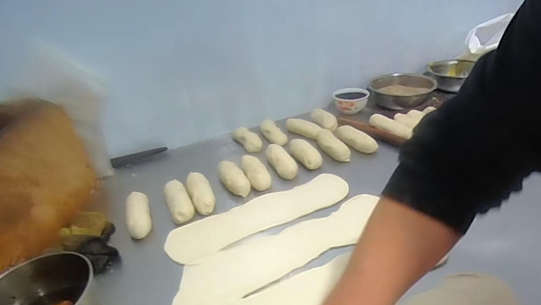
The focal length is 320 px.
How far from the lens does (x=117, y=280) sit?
557 millimetres

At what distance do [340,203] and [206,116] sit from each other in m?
0.616

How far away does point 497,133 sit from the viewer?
31.2cm

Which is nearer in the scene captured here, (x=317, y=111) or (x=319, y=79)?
(x=317, y=111)

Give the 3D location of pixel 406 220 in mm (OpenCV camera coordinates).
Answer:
(141, 71, 333)

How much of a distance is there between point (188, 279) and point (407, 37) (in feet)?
4.534

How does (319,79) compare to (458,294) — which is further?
(319,79)

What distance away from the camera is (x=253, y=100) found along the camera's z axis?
3.861 feet

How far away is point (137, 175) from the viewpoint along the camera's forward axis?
827mm

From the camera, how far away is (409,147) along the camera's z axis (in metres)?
0.349

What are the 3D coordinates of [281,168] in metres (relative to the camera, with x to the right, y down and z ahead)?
(0.025, 0.036, 0.744)

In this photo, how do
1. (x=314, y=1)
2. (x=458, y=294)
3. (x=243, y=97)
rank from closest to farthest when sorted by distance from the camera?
(x=458, y=294) < (x=314, y=1) < (x=243, y=97)

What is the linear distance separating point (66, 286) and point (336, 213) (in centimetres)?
45.5

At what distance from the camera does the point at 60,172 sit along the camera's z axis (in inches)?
25.94

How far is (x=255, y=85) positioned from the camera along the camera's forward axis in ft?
3.630

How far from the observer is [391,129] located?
0.860 meters

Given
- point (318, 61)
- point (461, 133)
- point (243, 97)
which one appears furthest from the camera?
point (318, 61)

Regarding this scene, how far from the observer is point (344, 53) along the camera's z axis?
4.306 ft

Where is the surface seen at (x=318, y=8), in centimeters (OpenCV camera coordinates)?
(15.0, -44.8, 100.4)

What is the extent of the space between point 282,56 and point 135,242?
725 mm

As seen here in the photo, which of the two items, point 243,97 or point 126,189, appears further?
point 243,97

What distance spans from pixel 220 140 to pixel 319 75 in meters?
0.579

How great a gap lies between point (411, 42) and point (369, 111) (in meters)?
0.674
